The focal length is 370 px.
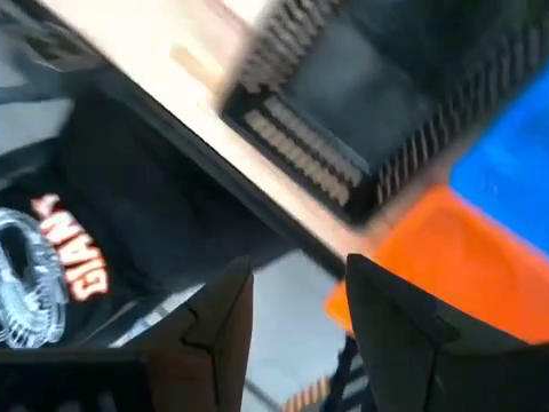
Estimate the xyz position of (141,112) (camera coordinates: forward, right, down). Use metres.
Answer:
(0.322, -0.117, -0.081)

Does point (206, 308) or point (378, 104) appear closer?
point (206, 308)

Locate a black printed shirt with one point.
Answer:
(22, 275)

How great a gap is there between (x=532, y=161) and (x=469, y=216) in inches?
1.98

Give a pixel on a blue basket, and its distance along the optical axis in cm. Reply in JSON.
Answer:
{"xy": [547, 150], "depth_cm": 20.4}

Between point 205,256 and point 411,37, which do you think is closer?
point 411,37

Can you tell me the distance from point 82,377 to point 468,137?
0.236 m

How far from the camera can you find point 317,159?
27.0 centimetres

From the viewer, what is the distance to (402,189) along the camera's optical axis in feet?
0.828

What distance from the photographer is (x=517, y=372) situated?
0.142 ft

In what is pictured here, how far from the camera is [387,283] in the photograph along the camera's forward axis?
85mm

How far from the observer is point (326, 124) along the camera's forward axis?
0.255 m

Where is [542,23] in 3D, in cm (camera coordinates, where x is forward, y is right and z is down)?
(18.4, 13.2, -9.0)

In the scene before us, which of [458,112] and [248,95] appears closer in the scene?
[458,112]

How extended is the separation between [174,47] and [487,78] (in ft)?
0.698

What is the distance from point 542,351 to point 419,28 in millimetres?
209

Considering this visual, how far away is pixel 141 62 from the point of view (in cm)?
29.9

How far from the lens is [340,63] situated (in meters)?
0.234

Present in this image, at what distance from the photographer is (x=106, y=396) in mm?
35
